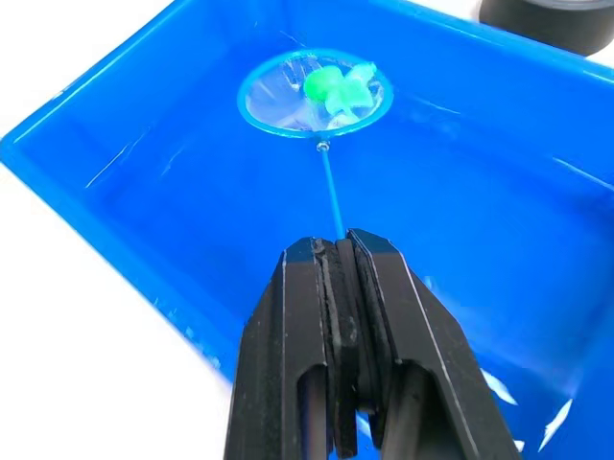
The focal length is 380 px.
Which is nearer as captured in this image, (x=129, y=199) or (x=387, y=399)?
(x=387, y=399)

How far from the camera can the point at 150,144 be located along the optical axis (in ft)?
0.78

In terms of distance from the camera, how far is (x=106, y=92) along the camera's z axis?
207 millimetres

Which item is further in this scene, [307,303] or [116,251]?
[116,251]

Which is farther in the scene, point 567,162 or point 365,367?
point 567,162

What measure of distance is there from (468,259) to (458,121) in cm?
8.6

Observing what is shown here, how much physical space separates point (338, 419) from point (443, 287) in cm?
13.4

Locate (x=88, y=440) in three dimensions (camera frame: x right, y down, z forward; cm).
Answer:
(-11.0, 10.7, 18.7)

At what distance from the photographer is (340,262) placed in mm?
78

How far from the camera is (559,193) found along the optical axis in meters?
0.20

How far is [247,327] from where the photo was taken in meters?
0.06

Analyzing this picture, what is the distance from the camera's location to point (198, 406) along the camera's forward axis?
0.19 m

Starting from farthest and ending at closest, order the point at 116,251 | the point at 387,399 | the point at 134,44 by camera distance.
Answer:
1. the point at 134,44
2. the point at 116,251
3. the point at 387,399

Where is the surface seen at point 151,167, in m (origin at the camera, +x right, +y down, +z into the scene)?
(-0.096, -0.037, 0.230)

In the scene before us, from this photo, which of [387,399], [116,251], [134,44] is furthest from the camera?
[134,44]

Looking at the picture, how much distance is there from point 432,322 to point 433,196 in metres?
0.15

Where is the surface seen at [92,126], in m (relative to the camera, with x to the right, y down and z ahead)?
(-0.121, -0.056, 0.209)

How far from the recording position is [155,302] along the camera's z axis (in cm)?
13.6

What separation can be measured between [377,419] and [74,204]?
15.7cm

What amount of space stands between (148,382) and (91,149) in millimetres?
135

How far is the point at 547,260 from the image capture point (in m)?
0.18

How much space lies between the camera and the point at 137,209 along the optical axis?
0.22 meters
